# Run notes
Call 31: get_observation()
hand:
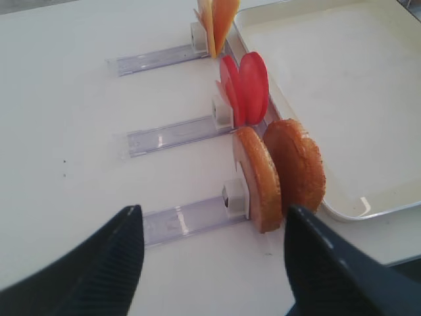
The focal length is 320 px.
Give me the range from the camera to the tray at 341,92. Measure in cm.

42.1 cm

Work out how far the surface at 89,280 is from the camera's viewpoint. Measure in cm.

7.2 cm

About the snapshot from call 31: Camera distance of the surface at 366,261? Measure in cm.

8.0 cm

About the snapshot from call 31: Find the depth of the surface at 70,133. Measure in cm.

41.2 cm

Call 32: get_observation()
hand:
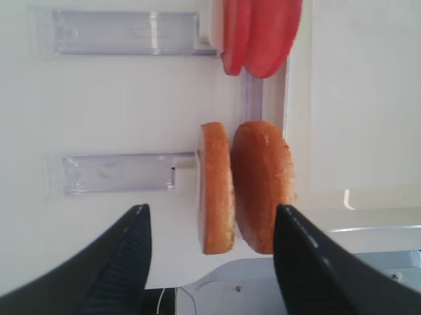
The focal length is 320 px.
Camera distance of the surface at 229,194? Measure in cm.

18.9 cm

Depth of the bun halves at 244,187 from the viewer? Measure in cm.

23.0 cm

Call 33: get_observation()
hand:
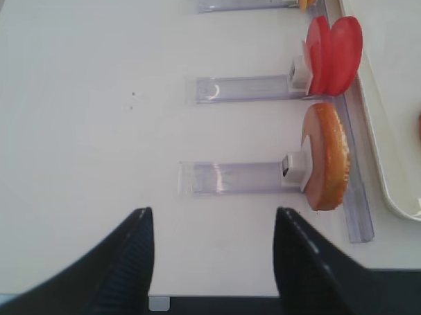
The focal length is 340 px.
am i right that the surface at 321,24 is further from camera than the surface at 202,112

no

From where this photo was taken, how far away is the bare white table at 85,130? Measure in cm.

39.5 cm

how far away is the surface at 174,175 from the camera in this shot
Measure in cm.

36.2 cm

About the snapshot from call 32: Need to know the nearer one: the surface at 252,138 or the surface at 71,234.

the surface at 252,138

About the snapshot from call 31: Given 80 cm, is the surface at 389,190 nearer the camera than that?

yes

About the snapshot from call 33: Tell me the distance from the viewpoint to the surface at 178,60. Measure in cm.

42.7 cm

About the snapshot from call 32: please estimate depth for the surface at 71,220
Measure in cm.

28.0 cm

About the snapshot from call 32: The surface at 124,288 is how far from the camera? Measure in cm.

8.8 cm

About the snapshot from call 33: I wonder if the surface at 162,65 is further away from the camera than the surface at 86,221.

yes

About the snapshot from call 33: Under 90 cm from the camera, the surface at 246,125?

yes

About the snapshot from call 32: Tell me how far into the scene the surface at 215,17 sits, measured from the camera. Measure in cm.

22.1 cm

